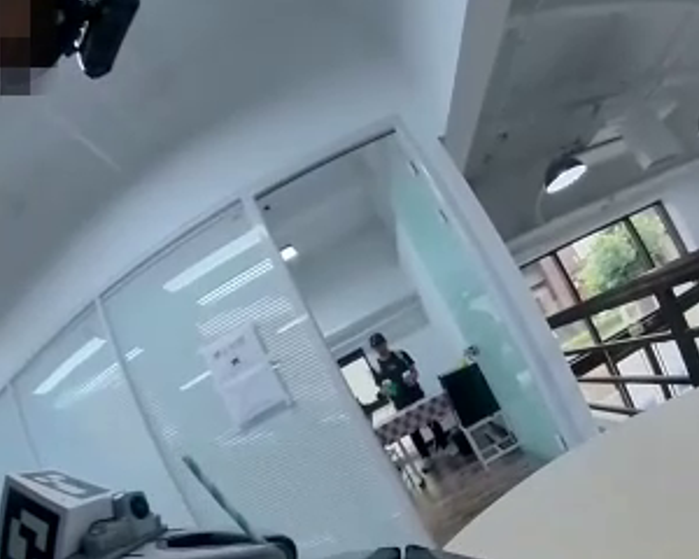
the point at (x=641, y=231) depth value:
4.90 m
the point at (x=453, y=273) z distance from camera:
2.09 m
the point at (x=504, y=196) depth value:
4.34 m
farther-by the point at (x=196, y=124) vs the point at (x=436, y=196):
0.33 m
